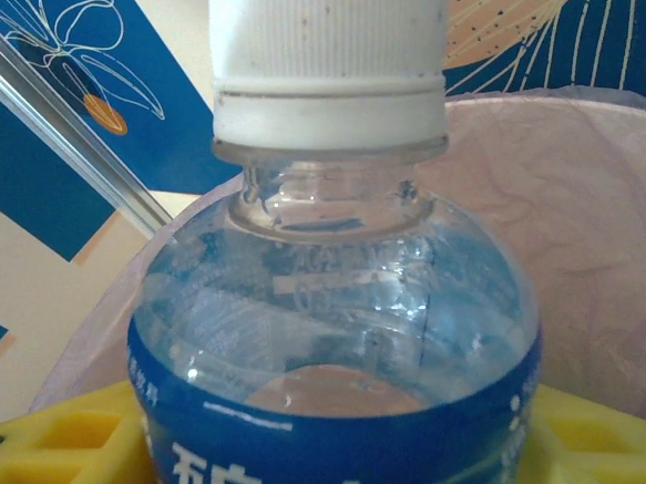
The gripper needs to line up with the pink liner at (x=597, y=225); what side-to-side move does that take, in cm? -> right 12.0 cm
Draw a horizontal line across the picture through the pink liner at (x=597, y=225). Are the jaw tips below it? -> yes
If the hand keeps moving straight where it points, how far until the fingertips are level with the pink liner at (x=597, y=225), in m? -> roughly 0.111 m
